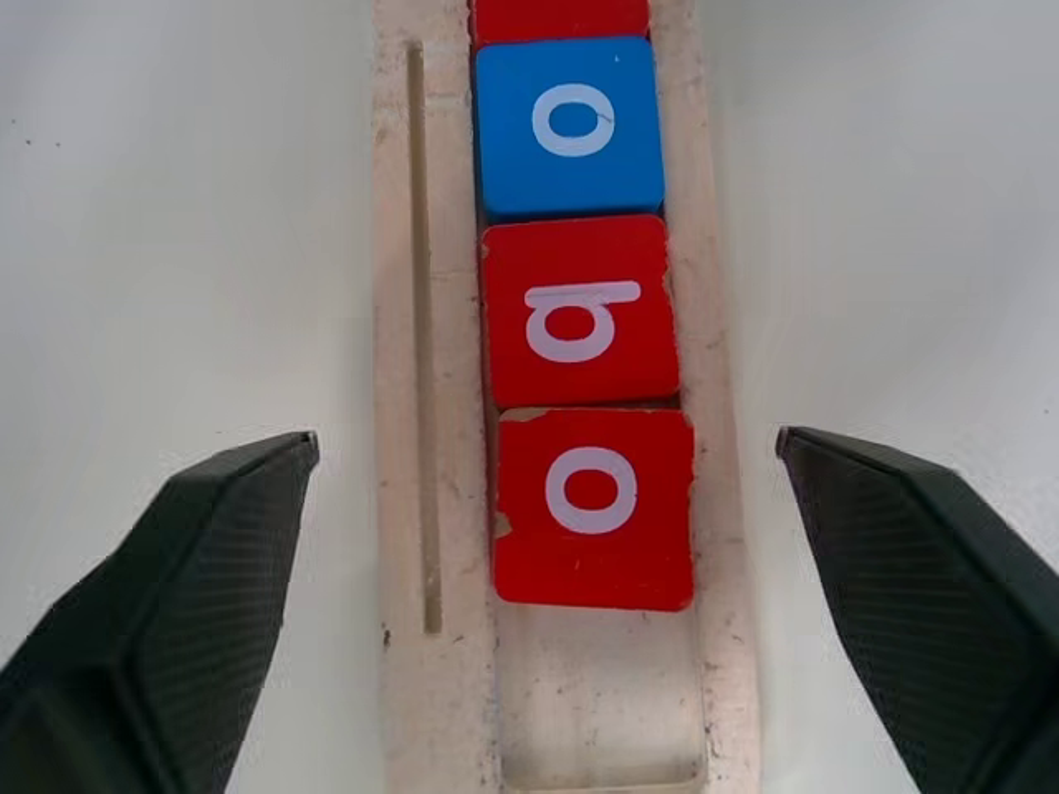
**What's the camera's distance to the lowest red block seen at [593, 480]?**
0.100 metres

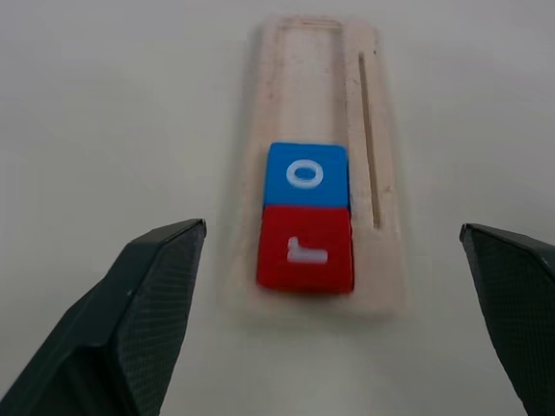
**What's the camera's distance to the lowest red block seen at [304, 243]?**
0.132 metres

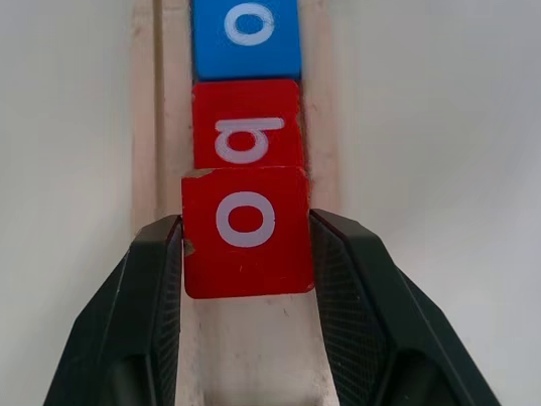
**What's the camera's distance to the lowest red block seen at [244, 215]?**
0.097 metres

